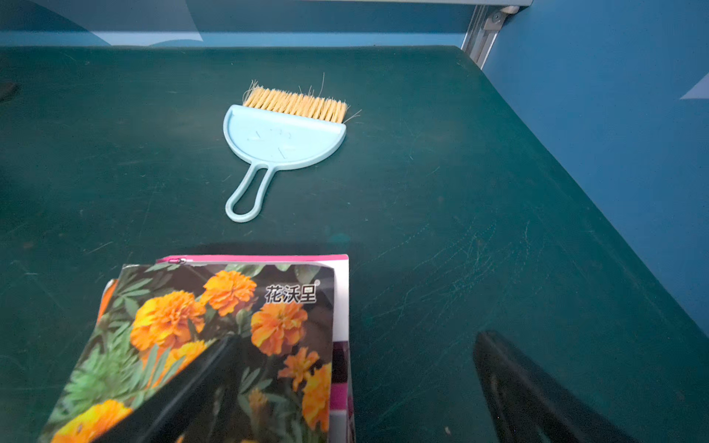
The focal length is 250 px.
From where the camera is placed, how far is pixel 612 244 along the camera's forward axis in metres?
0.21

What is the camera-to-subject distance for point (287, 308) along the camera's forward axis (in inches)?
5.10

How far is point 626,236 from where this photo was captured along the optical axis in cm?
22.6

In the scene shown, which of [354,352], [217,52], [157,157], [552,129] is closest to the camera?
[354,352]

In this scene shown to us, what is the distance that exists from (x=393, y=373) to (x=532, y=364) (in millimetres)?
88

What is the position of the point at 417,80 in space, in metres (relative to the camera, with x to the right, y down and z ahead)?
(0.089, -0.172, 0.348)

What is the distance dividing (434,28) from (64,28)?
1.660ft

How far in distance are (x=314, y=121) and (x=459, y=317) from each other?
0.21 meters

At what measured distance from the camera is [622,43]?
0.23 metres

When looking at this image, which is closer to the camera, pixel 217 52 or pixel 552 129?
pixel 552 129

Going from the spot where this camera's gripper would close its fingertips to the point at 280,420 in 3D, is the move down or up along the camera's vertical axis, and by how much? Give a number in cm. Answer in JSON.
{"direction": "down", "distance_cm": 3.1}

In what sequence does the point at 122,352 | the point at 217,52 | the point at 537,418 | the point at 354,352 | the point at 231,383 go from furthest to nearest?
1. the point at 217,52
2. the point at 354,352
3. the point at 122,352
4. the point at 231,383
5. the point at 537,418

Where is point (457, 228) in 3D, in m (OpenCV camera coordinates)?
(0.087, 0.013, 0.209)

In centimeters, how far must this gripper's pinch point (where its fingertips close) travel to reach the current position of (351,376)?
6.2

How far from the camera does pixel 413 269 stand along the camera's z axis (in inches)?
7.26

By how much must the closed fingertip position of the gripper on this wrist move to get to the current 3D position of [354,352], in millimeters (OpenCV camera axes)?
(-5, 28, 56)

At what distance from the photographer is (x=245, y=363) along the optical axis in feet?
0.38

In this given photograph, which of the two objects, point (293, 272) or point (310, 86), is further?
point (310, 86)

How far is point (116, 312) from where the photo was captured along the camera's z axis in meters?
0.12

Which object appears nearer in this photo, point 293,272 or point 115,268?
point 293,272

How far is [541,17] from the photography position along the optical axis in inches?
12.06

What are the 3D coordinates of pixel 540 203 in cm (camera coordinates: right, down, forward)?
(17.5, -0.8, 23.3)

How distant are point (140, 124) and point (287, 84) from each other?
0.16m

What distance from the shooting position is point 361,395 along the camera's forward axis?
13.8cm

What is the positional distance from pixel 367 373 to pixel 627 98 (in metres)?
0.32

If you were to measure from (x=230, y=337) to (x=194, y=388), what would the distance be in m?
0.02

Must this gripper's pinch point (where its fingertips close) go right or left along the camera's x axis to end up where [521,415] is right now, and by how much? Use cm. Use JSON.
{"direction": "right", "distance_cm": 4.8}
